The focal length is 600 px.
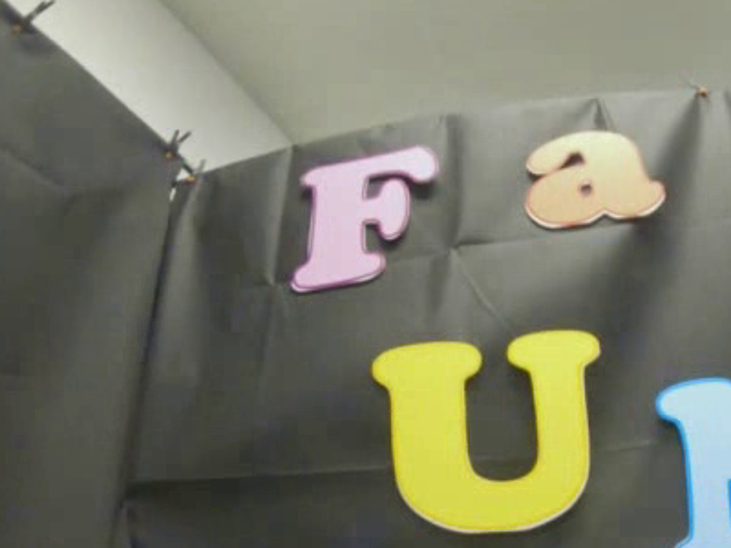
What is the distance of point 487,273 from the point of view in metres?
0.972

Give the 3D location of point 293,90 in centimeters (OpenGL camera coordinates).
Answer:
(-42.7, 116.7, -309.1)

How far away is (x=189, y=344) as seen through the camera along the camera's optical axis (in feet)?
3.708

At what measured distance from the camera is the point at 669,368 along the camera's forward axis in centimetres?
77.4

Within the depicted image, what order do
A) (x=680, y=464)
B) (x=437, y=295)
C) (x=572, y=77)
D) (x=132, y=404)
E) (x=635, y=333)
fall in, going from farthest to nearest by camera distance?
(x=572, y=77) → (x=132, y=404) → (x=437, y=295) → (x=635, y=333) → (x=680, y=464)

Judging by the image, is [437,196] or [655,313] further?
[437,196]

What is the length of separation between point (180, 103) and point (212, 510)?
2.175m

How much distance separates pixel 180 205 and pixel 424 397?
2.895 ft

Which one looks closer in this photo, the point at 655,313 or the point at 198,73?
the point at 655,313

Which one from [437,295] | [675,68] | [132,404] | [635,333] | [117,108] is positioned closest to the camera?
[635,333]

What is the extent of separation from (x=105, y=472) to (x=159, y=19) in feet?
7.576

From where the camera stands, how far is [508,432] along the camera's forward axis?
80.7 cm

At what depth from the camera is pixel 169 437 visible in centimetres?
102.0

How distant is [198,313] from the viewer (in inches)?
46.03

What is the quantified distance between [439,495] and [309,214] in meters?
0.694

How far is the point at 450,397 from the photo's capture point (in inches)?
33.65

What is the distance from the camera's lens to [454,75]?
2816 millimetres

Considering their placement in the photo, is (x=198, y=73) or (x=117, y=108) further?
(x=198, y=73)

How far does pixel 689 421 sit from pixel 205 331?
2.934ft

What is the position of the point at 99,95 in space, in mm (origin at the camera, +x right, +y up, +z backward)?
(-619, 498, -1202)

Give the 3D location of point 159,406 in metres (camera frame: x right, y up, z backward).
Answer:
(-0.411, -0.270, -1.071)

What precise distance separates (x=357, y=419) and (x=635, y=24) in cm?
234.6

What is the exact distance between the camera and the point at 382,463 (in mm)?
847
